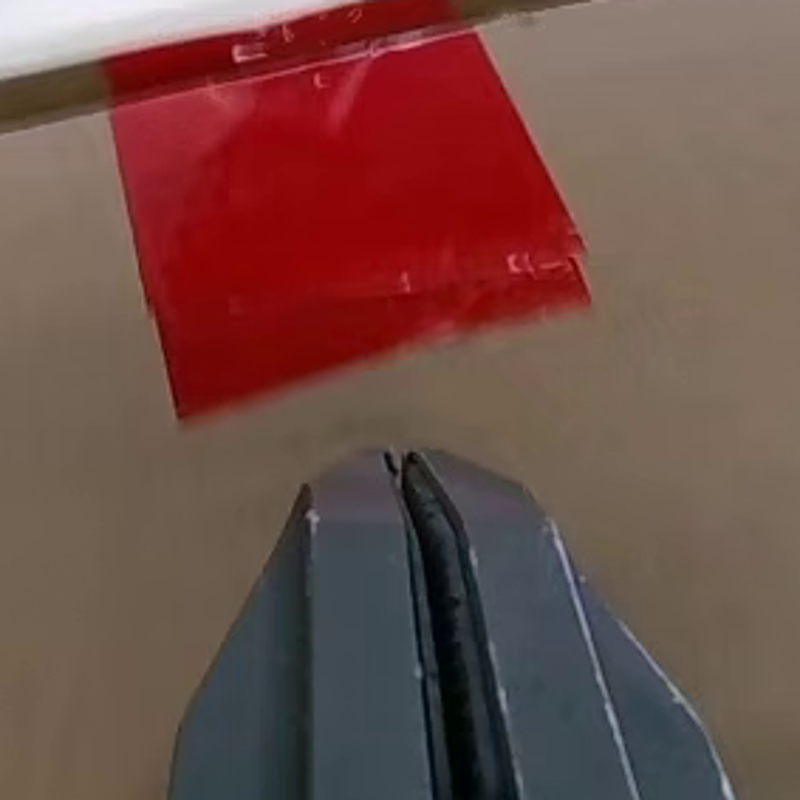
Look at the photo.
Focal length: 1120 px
Prompt: Width across the red tape seen at column 337, row 190, please.
A: 1.8 in B: 6.5 in C: 2.8 in D: 4.2 in
Response: A

Prompt: What depth would a depth sensor at the camera report for the red tape seen at column 337, row 190?
A: 4.8 in B: 10.2 in
Response: A

